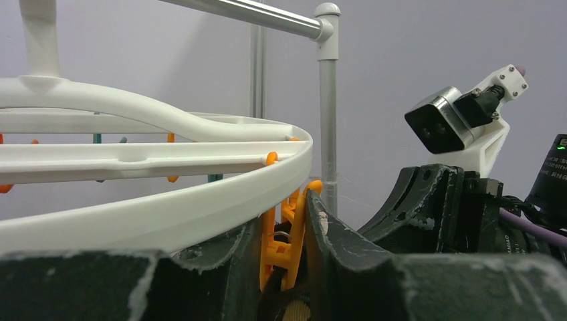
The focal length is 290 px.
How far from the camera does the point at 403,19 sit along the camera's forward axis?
0.58 metres

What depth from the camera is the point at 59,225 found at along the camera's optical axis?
61 millimetres

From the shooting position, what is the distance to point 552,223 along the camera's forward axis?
0.625 feet

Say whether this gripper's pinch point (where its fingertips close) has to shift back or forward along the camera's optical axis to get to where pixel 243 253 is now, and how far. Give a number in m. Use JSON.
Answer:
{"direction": "back", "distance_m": 0.072}

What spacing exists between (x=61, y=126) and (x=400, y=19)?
61.1 centimetres

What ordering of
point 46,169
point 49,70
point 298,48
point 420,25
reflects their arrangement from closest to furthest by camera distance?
point 46,169, point 49,70, point 420,25, point 298,48

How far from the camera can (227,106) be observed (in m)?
0.71

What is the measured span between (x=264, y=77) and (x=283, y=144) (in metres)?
0.66

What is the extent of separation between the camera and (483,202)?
0.558 ft

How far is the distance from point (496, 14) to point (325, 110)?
15.72 inches

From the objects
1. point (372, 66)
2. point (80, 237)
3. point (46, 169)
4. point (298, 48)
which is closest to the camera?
point (80, 237)

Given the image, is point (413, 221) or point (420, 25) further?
point (420, 25)

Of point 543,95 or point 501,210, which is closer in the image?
point 501,210

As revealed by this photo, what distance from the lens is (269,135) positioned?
8.83 inches

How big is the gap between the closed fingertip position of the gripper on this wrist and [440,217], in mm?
102

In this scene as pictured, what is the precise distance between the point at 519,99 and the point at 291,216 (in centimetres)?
55.9

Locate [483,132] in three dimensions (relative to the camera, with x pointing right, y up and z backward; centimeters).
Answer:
(13.4, 2.0, -19.7)

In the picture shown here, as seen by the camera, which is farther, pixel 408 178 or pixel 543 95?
pixel 543 95

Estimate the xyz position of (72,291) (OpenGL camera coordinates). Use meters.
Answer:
(-0.023, -0.014, -0.031)

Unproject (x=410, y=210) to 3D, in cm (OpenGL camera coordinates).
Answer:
(7.7, -3.1, -18.3)

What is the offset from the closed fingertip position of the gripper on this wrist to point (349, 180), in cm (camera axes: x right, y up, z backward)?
(14.7, -2.7, -53.7)

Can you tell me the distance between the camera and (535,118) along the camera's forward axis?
0.49 m

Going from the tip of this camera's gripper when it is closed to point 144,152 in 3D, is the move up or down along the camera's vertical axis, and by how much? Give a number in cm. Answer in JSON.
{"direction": "up", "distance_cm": 2.3}

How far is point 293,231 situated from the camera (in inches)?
5.46

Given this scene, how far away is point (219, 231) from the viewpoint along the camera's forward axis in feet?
0.30

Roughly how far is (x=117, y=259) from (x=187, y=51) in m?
0.65

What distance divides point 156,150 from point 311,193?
0.254ft
